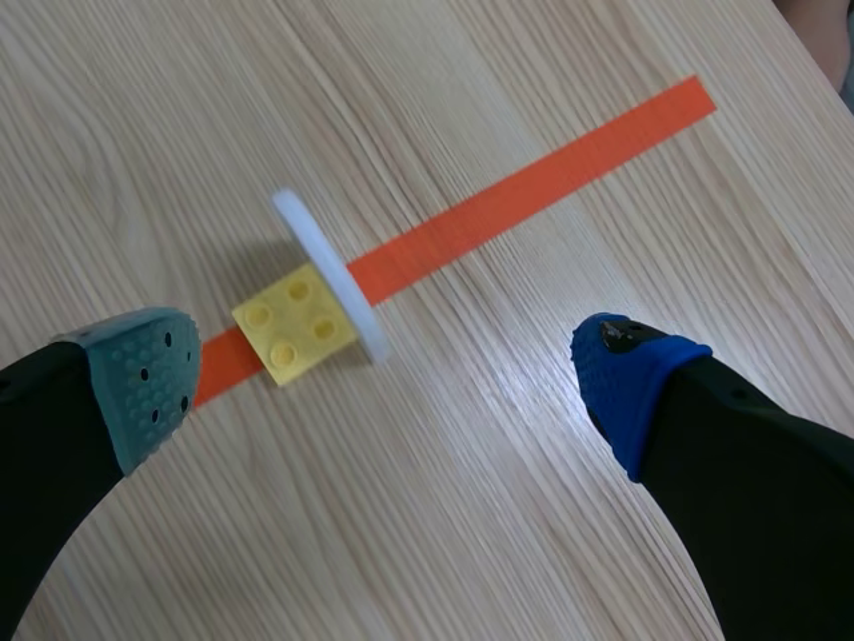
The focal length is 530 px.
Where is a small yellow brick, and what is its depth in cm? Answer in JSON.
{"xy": [295, 323], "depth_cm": 18.3}
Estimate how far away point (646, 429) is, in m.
0.096
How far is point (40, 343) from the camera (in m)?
0.191
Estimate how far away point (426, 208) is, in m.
0.220
